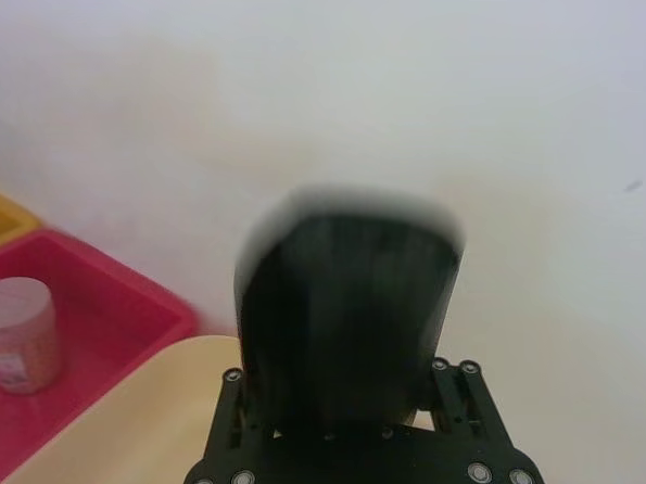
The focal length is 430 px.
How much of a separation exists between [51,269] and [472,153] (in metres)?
0.375

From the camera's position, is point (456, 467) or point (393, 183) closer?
point (456, 467)

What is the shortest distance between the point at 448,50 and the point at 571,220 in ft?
0.290

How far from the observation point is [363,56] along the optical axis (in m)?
0.195

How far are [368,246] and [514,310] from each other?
147 millimetres

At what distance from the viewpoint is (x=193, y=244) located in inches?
12.65

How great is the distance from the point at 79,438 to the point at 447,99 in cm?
27.4

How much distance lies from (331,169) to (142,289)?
20.3 centimetres

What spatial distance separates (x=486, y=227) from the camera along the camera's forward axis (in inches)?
7.91

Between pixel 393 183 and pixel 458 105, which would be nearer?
pixel 458 105

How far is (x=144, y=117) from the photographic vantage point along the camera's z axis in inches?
11.22

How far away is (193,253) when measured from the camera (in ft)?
1.069

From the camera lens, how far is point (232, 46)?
0.231m

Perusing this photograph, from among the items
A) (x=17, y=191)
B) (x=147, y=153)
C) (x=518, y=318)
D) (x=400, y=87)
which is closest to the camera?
(x=400, y=87)

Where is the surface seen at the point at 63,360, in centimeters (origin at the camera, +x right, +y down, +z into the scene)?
(-20.9, 9.6, 34.6)

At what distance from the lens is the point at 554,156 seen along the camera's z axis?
0.170 m

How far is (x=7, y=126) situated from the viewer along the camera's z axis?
0.354 m

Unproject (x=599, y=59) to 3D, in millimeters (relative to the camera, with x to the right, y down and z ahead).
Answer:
(99, -65, 148)

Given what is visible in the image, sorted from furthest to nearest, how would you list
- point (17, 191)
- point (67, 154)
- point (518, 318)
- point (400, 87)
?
point (17, 191), point (67, 154), point (518, 318), point (400, 87)

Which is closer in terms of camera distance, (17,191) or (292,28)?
(292,28)

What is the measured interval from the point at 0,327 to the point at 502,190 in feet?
1.040

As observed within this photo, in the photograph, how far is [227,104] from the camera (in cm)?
25.1

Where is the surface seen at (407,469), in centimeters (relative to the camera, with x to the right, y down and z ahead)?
(2.0, 5.4, 10.0)
